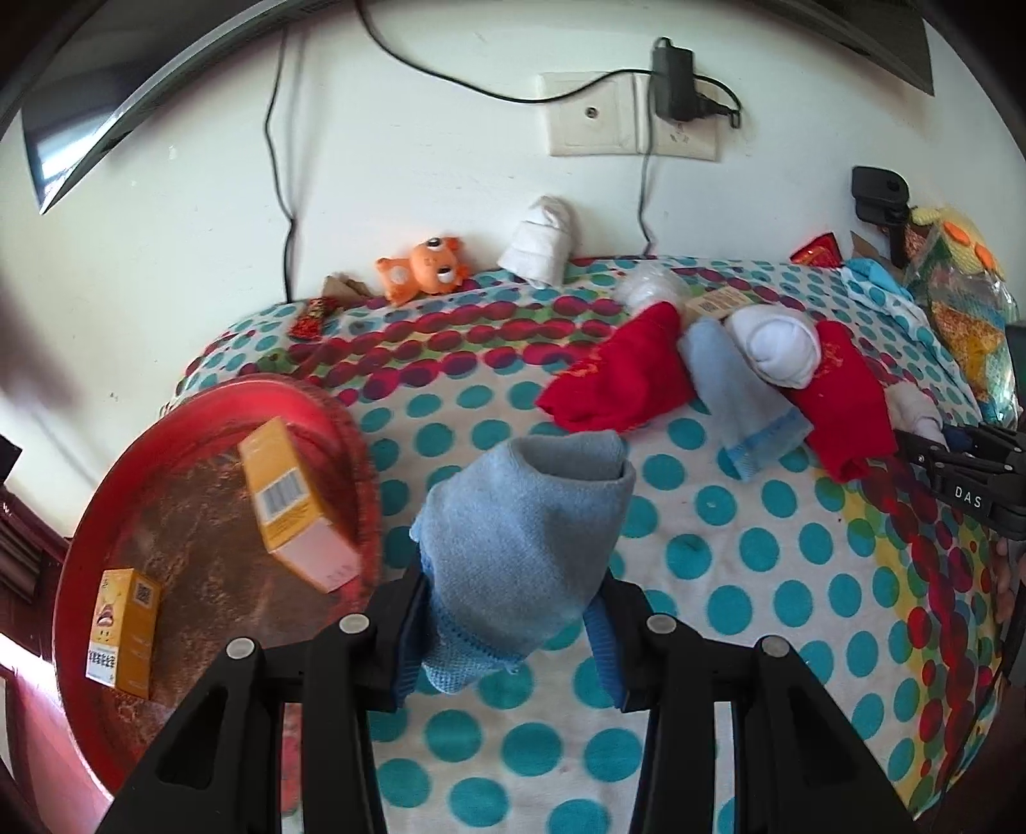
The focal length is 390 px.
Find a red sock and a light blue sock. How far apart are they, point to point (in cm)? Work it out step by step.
Red sock: at (632, 378), depth ~ 19.3 cm
Light blue sock: at (518, 537), depth ~ 8.1 cm
Gap across the image ~ 8.2 cm
Depth gap = 19.3 - 8.1 = 11.2 cm
Total distance = sqrt(gap across the image**2 + depth gap**2) = sqrt(8.2**2 + 11.2**2) = 13.9 cm
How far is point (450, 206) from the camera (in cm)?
32.4
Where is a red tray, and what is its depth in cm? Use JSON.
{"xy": [172, 510], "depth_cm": 22.8}
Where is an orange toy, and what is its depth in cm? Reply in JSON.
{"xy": [433, 271], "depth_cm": 33.2}
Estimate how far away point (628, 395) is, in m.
0.194
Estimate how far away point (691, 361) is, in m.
0.205
